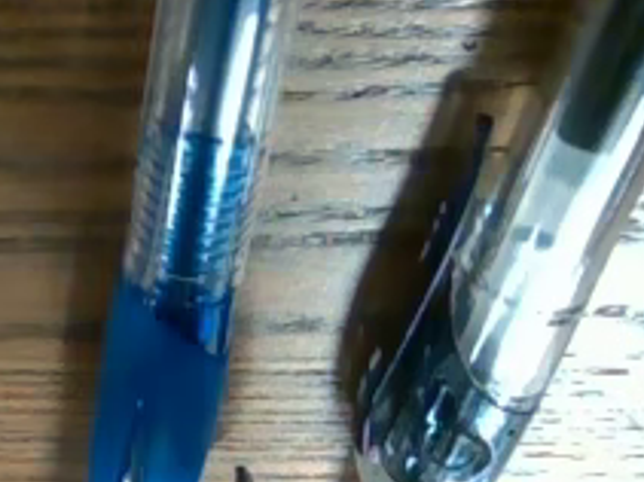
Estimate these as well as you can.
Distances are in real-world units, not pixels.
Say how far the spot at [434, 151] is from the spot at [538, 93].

Roughly 0.4 inches.

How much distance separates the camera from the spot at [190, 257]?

Roughly 3.4 inches.

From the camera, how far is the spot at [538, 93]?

Roughly 3.4 inches.

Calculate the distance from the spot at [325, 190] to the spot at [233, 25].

Roughly 0.8 inches.

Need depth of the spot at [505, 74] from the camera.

Roughly 3.4 inches.

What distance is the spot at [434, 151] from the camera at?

Roughly 3.6 inches.

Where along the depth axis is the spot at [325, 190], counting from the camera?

Roughly 3.6 inches.

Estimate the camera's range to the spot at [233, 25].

Roughly 3.0 inches.

